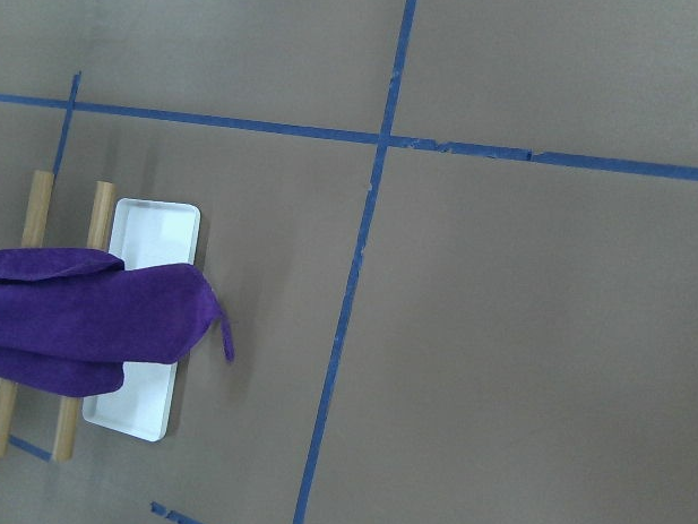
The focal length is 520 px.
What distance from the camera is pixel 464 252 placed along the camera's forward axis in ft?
1.453

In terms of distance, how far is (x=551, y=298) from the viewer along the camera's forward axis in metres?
0.415

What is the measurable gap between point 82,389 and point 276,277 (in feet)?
0.632

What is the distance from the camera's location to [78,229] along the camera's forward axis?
60.6cm

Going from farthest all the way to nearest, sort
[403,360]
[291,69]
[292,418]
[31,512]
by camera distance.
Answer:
[31,512], [291,69], [292,418], [403,360]

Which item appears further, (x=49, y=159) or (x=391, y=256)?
(x=49, y=159)

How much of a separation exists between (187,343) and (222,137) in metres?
0.214

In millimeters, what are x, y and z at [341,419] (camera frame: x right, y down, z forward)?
(-7, 141, 468)

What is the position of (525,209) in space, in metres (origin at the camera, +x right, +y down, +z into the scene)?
(0.144, -0.043, 0.428)

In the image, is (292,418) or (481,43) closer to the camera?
(481,43)

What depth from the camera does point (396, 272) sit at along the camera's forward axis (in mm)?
463

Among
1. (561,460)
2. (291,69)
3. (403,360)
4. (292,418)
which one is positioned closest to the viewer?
(561,460)

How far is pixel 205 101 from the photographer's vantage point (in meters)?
0.557

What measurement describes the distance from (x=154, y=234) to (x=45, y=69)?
0.285 m

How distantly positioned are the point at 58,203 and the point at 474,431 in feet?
1.746

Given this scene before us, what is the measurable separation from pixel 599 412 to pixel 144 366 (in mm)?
433

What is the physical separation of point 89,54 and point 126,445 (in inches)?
17.90

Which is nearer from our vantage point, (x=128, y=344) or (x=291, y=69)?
(x=128, y=344)

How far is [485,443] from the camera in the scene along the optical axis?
42.2 cm

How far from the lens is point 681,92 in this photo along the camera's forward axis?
0.396m

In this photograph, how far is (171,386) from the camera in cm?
53.6

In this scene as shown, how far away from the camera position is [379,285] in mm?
467

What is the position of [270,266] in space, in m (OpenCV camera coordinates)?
(-0.076, 0.004, 0.509)
